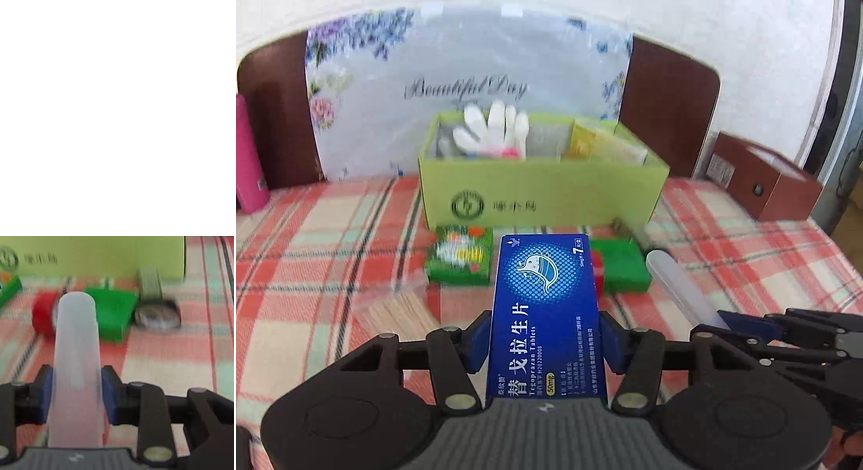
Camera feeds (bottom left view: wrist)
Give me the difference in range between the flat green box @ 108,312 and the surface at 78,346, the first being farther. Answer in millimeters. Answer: 125 mm
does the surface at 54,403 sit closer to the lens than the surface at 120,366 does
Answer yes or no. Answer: Yes
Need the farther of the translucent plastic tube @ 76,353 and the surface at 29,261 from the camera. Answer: The surface at 29,261
